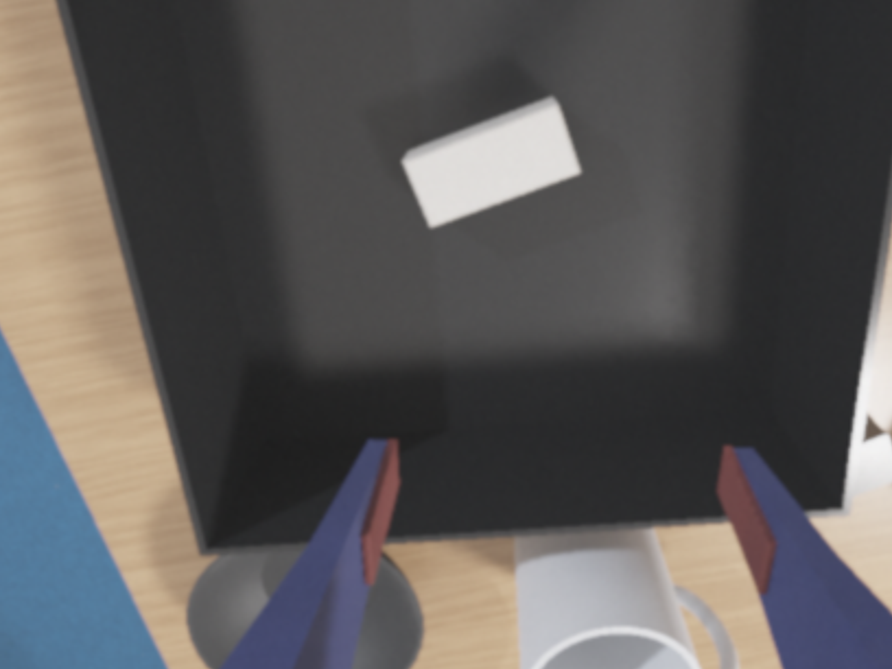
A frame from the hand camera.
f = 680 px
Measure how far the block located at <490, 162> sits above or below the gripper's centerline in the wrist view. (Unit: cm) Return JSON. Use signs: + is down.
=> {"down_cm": -2.6}
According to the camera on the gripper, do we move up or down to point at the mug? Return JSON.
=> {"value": "down"}
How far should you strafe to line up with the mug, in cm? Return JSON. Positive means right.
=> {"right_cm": 3.4}
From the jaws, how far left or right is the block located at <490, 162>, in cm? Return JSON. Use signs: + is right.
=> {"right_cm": -2.2}
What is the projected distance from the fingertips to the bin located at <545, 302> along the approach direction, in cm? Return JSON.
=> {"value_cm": 20.6}
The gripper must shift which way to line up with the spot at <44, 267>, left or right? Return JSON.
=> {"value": "left"}
